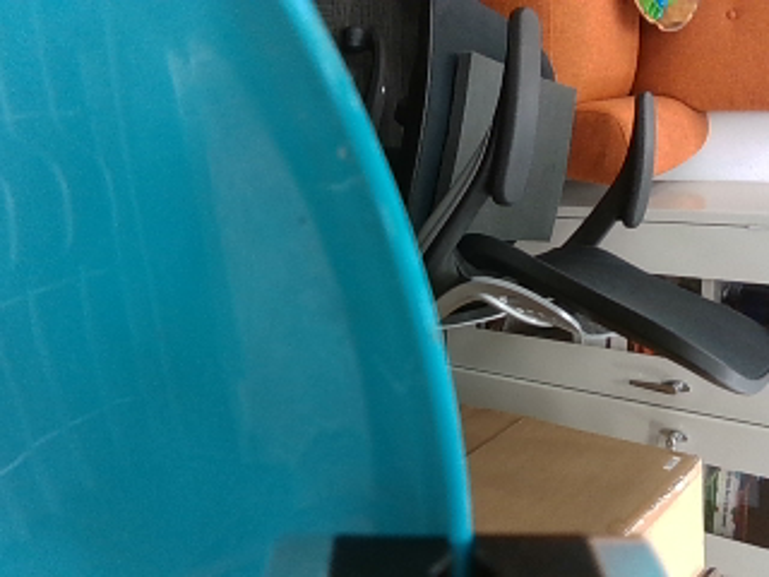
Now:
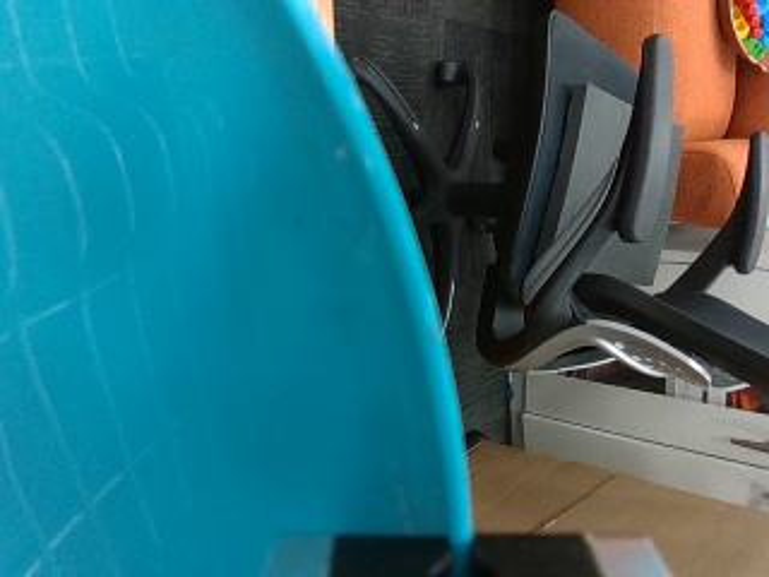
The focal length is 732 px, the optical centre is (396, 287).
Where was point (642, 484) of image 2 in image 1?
[543, 425]
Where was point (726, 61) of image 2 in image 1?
[628, 21]
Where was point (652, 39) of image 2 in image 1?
[516, 13]
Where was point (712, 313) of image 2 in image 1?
[597, 267]
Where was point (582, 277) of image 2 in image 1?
[464, 238]
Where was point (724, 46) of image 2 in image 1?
[624, 7]
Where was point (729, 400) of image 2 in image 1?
[630, 345]
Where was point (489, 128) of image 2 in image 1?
[400, 92]
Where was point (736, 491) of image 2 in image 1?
[636, 429]
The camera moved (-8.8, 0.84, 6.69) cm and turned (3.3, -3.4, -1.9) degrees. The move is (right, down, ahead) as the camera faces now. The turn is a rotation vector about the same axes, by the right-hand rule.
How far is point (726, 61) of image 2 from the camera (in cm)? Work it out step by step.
Same point in image 1: (628, 21)
Lens distortion: small
Corrected for the turn = (628, 21) rotated by (-3.3, 3.4, 1.9) degrees = (680, 71)
Parallax in x = 680 − 726 = -46 px
Pixels from centre = 680 − 396 = 284 px
Depth = (focal length × move right − pixels from centre × move ahead) / parallax = (732 × (-8.8) − 284 × 6.69) / (-46) = (-6441.6 − 1899.96) / (-46) = -8341.56 / (-46) = 181.3 cm
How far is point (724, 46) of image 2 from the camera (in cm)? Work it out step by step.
Same point in image 1: (624, 7)
Lens distortion: small
Corrected for the turn = (624, 7) rotated by (-3.3, 3.4, 1.9) degrees = (676, 57)
Parallax in x = 676 − 724 = -48 px
Pixels from centre = 676 − 396 = 280 px
Depth = (focal length × move right − pixels from centre × move ahead) / parallax = (732 × (-8.8) − 280 × 6.69) / (-48) = (-6441.6 − 1873.2) / (-48) = -8314.8 / (-48) = 173.2 cm
